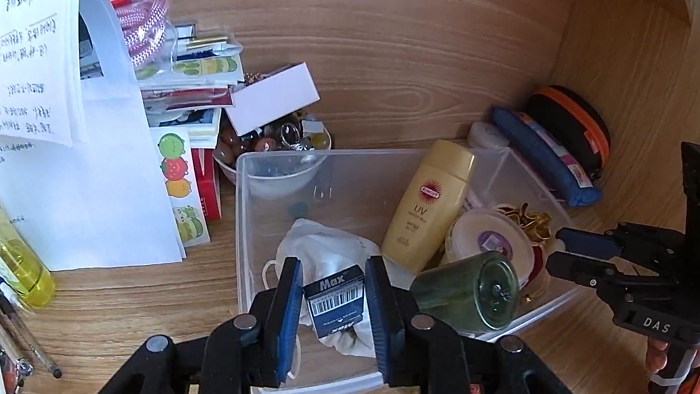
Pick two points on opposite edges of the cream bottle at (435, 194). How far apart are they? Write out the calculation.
Physical size ≈ 10.0 cm
Endpoints: (399, 264), (461, 146)
Apparent size = √((461 − 399)² + (264 − 146)²) = 133 px
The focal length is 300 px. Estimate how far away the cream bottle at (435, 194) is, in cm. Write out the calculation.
Depth = focal length × physical size / apparent size = 300 × 10.0 / 133 = 22.6 cm
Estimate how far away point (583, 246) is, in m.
0.164
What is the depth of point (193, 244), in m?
0.222
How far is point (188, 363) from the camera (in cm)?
6.4
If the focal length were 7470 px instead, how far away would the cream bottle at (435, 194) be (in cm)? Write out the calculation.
Depth = focal length × physical size / apparent size = 7470 × 10.0 / 133 = 561.7 cm
